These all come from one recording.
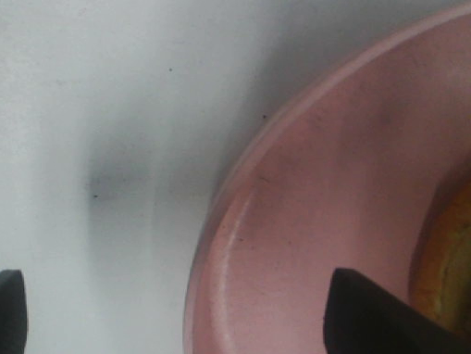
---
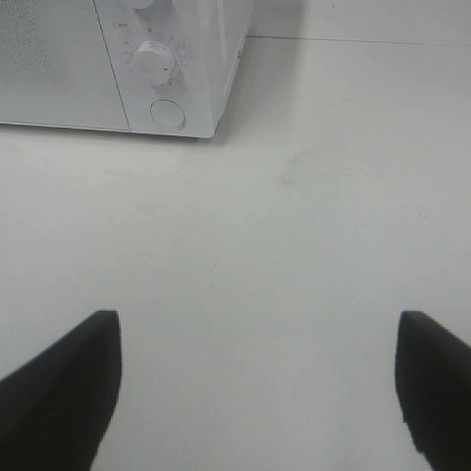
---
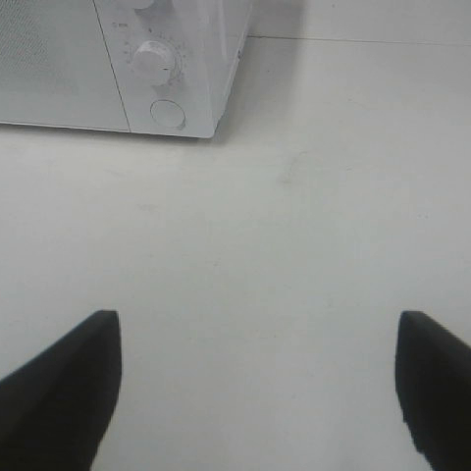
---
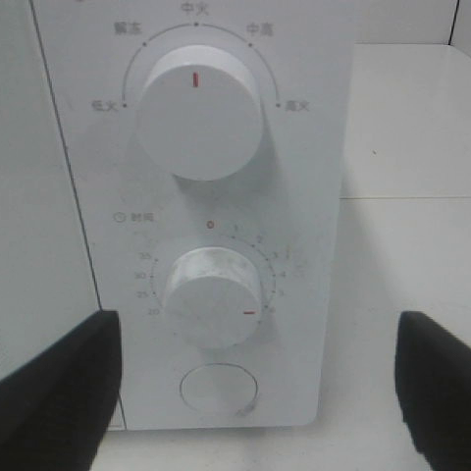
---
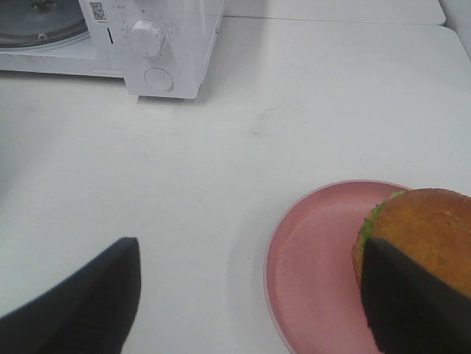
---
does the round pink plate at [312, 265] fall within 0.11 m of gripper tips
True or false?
false
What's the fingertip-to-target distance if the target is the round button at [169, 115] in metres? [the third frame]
approx 0.425 m
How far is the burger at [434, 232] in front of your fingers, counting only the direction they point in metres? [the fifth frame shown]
0.156 m.
